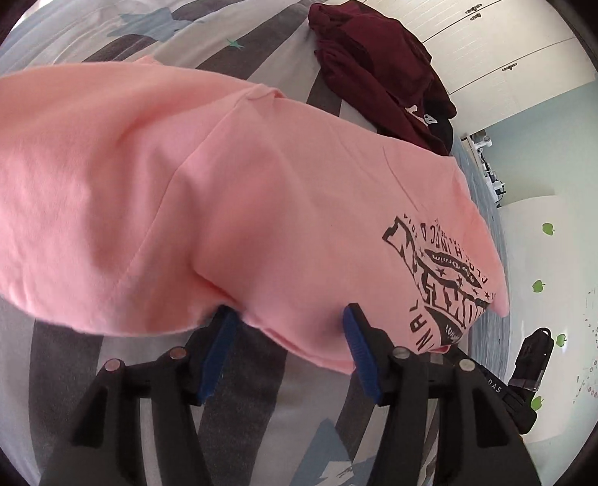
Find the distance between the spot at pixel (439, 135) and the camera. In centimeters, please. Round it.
36 centimeters
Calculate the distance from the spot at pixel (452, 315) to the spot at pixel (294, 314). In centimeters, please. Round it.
15 centimeters
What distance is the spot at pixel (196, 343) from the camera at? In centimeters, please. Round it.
8 centimeters
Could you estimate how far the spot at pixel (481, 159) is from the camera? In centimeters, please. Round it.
117 centimeters
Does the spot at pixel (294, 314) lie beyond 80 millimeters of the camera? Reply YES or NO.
YES
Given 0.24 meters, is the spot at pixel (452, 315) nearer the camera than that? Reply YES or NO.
YES
